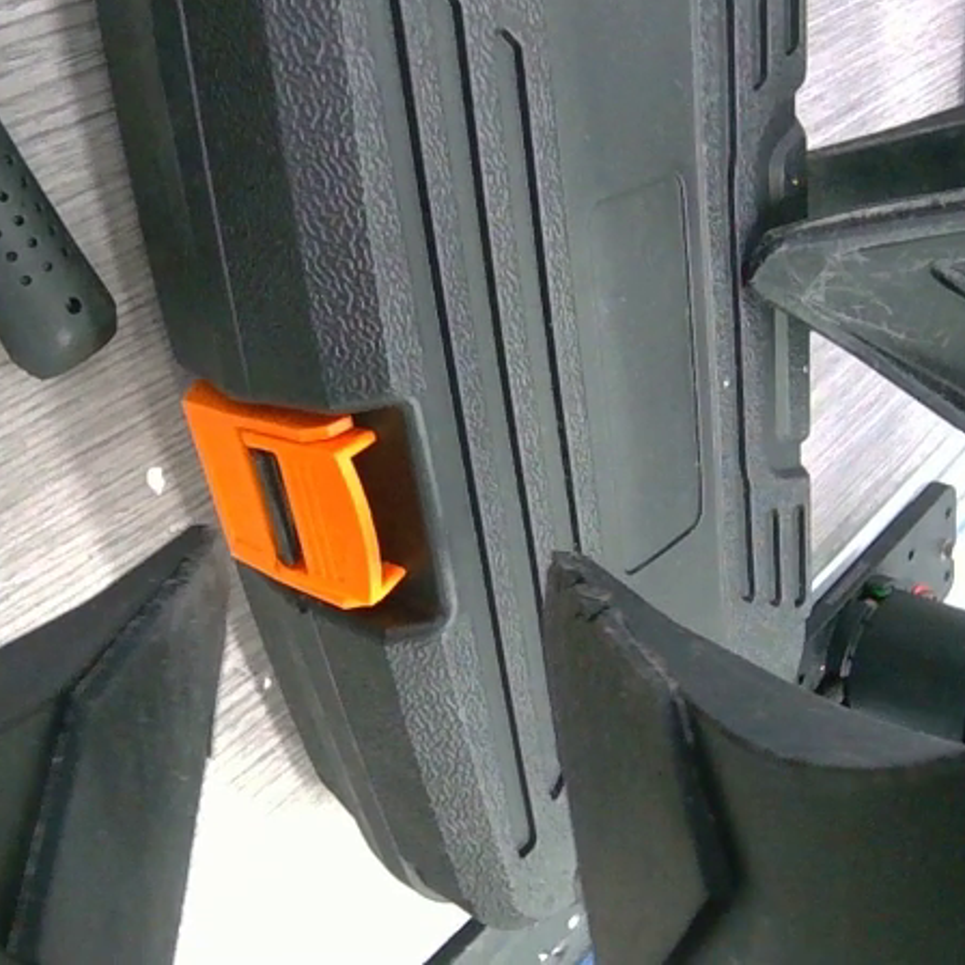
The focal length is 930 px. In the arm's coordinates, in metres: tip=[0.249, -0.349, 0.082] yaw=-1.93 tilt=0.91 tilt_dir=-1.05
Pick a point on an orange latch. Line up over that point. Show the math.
Orange latch: at (278, 453)
Where the gripper would land: (333, 544)
Offset right in the image ≈ -0.006 m
Offset up in the image ≈ 0.016 m
Image right, in the arm's axes = (cos(yaw), sin(yaw)) = (cos(-1.93), sin(-1.93)) = (-0.352, -0.936)
Image up, in the arm's axes = (-sin(yaw), cos(yaw)) = (0.936, -0.352)
Move = offset right × image right + offset up × image up = -0.006 × (-0.352, -0.936) + 0.016 × (0.936, -0.352) = (0.017, 0.000) m
New position = tip + move = (0.249, -0.349) + (0.017, 0.000) = (0.266, -0.349) m
Distance to move = √(0.017² + 0.000²) = 0.017 m
Lined up before moving (within 0.02 m)? 0.017 < 0.02, so yes
